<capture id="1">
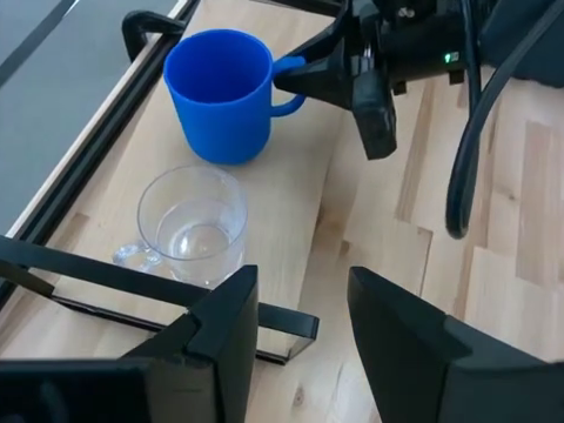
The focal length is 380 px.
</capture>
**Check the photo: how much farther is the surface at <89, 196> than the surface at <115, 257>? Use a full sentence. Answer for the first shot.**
The distance from the camera to the surface at <89, 196> exceeds that to the surface at <115, 257> by 7.1 centimetres.

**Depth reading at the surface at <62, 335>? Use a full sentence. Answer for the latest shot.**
The camera sees the surface at <62, 335> at a depth of 32.9 centimetres.

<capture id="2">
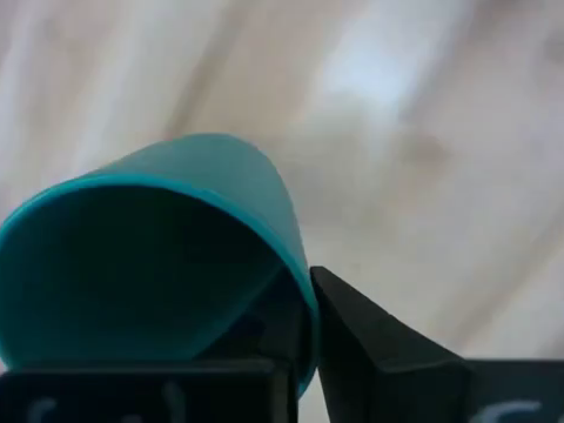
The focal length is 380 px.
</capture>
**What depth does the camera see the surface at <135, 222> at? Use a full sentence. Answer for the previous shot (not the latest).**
The photo places the surface at <135, 222> at a depth of 33.4 centimetres.

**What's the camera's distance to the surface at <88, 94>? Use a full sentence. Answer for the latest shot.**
The surface at <88, 94> has a depth from the camera of 18.1 centimetres.

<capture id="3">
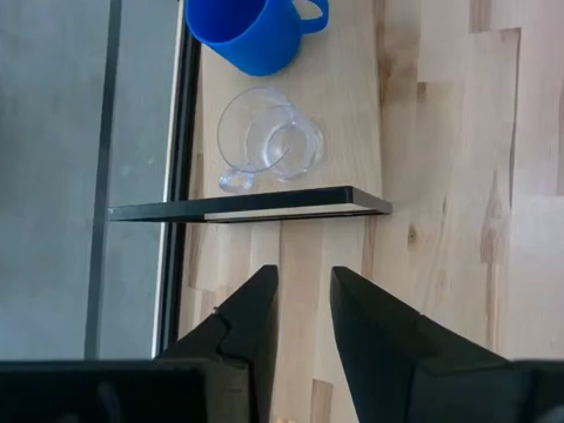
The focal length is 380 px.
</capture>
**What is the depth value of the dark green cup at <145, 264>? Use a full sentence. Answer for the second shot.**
In camera coordinates, the dark green cup at <145, 264> has a depth of 14.6 centimetres.

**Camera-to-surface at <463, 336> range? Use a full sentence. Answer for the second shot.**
From where the picture was taken, the surface at <463, 336> is about 24.4 centimetres away.

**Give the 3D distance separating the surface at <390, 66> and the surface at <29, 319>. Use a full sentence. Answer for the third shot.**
The Euclidean distance from the surface at <390, 66> to the surface at <29, 319> measures 221.0 centimetres.

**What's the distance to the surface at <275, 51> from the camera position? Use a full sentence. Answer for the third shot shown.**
The surface at <275, 51> sits 35.9 centimetres from the camera.

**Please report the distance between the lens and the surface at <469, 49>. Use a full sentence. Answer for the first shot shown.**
Looking through the camera, the surface at <469, 49> is about 23.8 centimetres away.

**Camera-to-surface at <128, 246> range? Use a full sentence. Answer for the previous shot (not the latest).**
The surface at <128, 246> sits 14.2 centimetres from the camera.

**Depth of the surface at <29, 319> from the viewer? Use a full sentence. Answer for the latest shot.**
Measured from the camera, the surface at <29, 319> is 192.6 centimetres away.

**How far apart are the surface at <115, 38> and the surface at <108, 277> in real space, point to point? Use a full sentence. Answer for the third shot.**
distance from the surface at <115, 38> to the surface at <108, 277> is roughly 114.2 centimetres

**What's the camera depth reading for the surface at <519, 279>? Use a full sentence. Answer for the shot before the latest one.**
Seen from the camera, the surface at <519, 279> lies at a depth of 23.1 centimetres.

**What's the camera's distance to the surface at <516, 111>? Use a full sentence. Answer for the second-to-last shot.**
The camera depth at the surface at <516, 111> is 19.6 centimetres.

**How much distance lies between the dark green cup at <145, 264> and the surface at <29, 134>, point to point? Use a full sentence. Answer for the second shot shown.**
The distance from the dark green cup at <145, 264> to the surface at <29, 134> is 10.2 centimetres.

